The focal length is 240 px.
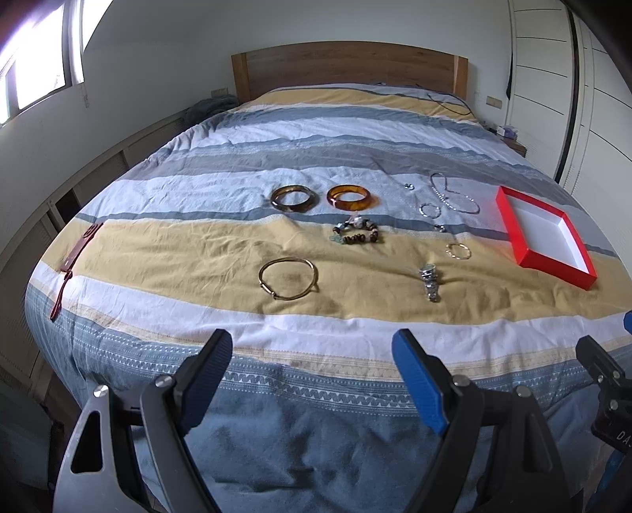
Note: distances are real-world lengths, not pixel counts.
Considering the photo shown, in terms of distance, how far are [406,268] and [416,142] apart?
1.878 ft

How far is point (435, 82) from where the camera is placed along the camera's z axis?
1.266m

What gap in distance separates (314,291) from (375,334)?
84mm

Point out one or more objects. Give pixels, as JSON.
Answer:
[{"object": "dark red strap", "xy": [72, 258]}]

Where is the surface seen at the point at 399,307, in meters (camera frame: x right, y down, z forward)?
(0.093, 0.045, 0.247)

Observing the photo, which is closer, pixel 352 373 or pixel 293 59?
pixel 352 373

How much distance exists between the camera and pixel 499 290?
24.9 centimetres

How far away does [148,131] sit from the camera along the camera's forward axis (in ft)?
4.012

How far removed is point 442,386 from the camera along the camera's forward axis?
0.219 ft

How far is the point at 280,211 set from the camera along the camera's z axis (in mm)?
390

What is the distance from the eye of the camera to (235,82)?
4.860 feet

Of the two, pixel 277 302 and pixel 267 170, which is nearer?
pixel 277 302

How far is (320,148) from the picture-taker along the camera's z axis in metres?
0.589

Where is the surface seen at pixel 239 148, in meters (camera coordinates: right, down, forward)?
(-0.229, -0.364, 0.670)

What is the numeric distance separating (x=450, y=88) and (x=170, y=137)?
7.195 ft

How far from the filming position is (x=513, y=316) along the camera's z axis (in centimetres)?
22.1

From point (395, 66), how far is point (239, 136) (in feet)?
4.618

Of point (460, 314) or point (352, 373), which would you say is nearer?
point (352, 373)
